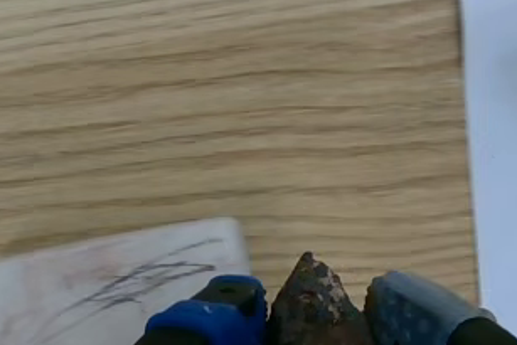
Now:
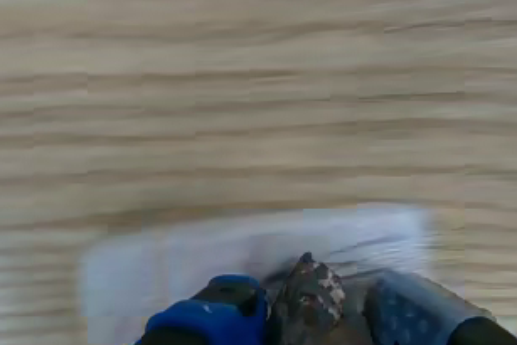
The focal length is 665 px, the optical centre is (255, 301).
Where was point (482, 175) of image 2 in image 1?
[288, 195]
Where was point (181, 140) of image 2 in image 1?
[49, 182]
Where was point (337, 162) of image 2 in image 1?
[171, 192]
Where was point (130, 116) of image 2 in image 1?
[10, 166]
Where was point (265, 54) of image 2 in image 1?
[105, 112]
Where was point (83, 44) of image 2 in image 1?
out of view
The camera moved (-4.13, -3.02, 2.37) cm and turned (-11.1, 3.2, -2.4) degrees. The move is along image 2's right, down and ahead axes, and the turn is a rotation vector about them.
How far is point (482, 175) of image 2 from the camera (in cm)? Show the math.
Match in image 1: (288, 195)
Lens distortion: small
Corrected for the turn = (288, 195) rotated by (11.1, -3.2, 2.4) degrees = (259, 58)
Parallax in x = 259 - 482 = -223 px
Pixels from centre = 259 - 255 = 4 px
Depth = (focal length * move right - pixels from centre * move ahead) / parallax = (665 * (-4.13) - 4 * 2.37) / (-223) = (-2746.45 - 9.48) / (-223) = -2755.93 / (-223) = 12.4 cm
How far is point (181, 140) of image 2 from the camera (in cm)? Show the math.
Match in image 1: (49, 182)
Lens distortion: small
Corrected for the turn = (49, 182) rotated by (11.1, -3.2, 2.4) degrees = (2, 28)
Parallax in x = 2 - 181 = -179 px
Pixels from centre = 2 - 255 = -253 px
Depth = (focal length * move right - pixels from centre * move ahead) / parallax = (665 * (-4.13) - (-253) * 2.37) / (-179) = (-2746.45 - (-599.61)) / (-179) = -2146.84 / (-179) = 12.0 cm
